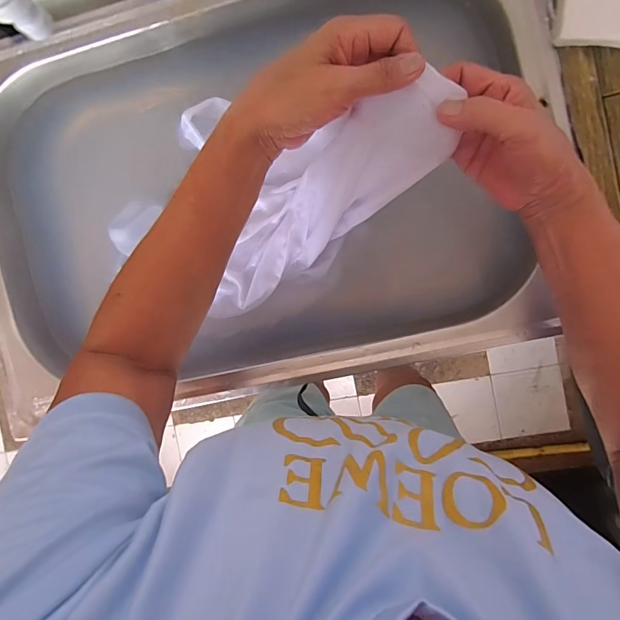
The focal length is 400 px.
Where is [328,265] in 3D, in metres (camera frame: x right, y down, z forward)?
(0.020, -0.050, 0.422)

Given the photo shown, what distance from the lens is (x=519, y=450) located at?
48.82 inches

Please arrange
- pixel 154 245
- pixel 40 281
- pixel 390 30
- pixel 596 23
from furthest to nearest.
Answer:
1. pixel 40 281
2. pixel 596 23
3. pixel 154 245
4. pixel 390 30

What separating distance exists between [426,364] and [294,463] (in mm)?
1042

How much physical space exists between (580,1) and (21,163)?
57.3 cm

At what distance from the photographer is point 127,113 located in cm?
46.3

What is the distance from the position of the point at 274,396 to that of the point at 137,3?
53.5cm

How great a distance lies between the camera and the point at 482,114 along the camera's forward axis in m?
0.245

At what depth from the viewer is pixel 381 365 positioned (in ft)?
1.290

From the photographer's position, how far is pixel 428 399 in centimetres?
69.6

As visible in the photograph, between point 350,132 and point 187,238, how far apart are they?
0.467ft

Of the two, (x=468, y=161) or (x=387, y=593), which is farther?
(x=468, y=161)

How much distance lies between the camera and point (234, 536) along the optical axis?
0.640 ft

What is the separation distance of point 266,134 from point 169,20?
22.3cm

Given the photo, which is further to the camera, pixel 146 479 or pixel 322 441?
pixel 322 441

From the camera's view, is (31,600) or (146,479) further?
(146,479)

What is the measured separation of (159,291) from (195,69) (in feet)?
1.039

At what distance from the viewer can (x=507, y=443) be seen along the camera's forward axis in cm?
123.7

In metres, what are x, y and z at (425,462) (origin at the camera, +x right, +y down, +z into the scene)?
(0.071, 0.092, 0.258)

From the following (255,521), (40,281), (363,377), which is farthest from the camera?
(363,377)

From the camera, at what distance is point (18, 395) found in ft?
1.437

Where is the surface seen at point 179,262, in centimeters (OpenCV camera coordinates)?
(-9.2, -3.5, 27.8)

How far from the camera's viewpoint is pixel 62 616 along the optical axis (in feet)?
0.508
